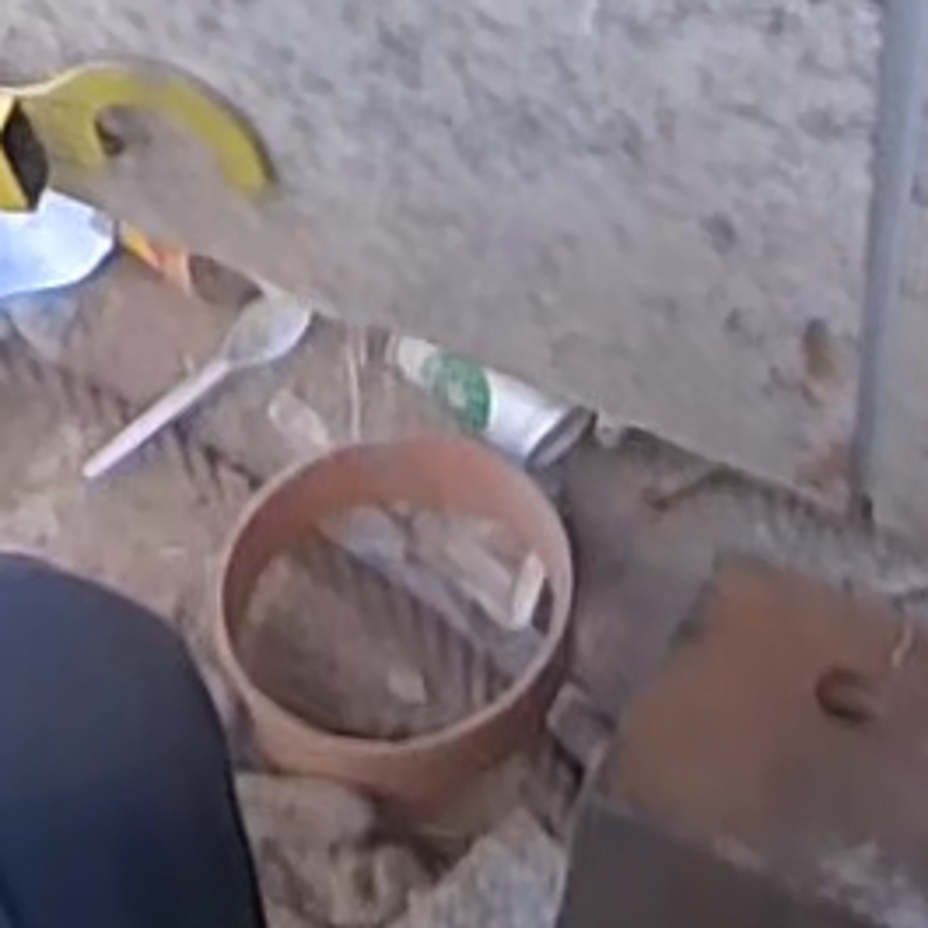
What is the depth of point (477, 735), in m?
0.92
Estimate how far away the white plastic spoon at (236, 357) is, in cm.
105.7
